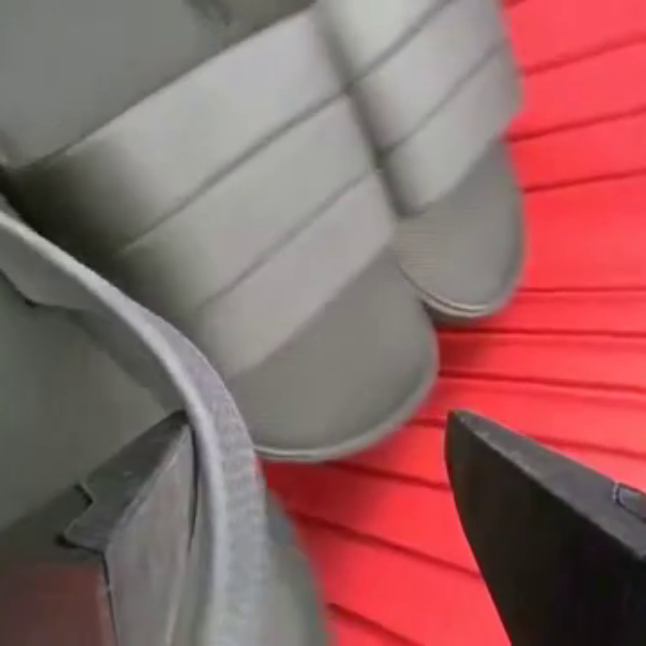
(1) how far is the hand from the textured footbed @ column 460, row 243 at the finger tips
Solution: 6.3in
